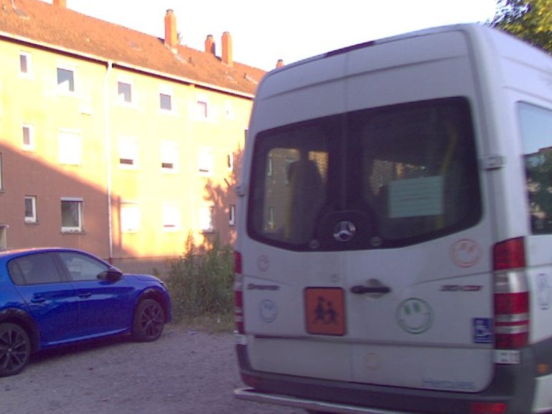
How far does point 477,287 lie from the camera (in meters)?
4.06

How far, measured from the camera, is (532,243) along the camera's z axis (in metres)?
4.03

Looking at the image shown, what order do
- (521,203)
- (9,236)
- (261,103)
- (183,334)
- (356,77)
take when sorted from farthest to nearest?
(9,236), (183,334), (261,103), (356,77), (521,203)

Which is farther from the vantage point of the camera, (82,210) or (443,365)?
(82,210)

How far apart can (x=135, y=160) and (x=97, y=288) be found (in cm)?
2396

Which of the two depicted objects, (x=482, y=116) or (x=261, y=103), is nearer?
(x=482, y=116)

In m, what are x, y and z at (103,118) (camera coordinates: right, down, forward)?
(-7.44, -3.73, 30.81)

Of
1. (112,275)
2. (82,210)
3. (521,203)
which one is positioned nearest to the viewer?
(521,203)

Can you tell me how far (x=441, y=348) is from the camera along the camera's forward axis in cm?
413

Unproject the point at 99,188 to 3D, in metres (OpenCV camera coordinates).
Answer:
(-7.54, -0.79, 30.32)

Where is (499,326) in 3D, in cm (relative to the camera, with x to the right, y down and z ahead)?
(115, 61, 399)

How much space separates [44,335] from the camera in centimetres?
835

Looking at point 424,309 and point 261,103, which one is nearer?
point 424,309

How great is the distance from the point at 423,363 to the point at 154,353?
5644 mm

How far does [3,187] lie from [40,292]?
19.2 m

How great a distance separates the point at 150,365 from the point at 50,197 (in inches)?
825

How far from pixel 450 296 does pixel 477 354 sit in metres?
0.33

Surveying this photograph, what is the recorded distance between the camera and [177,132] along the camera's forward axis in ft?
115

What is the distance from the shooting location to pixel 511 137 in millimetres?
4123

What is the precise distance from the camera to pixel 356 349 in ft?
14.4

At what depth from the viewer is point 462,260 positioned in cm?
411

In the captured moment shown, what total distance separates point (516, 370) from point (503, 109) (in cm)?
133

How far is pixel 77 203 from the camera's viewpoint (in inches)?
1155
